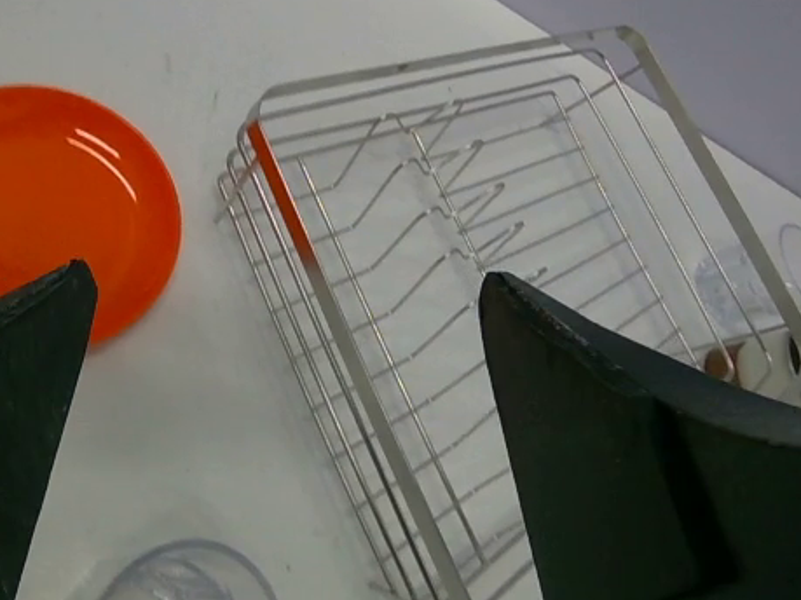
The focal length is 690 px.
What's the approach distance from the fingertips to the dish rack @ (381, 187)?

24.8 centimetres from the fingertips.

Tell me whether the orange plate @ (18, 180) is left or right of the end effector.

Left, I think.

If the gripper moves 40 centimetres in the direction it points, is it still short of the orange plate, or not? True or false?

False

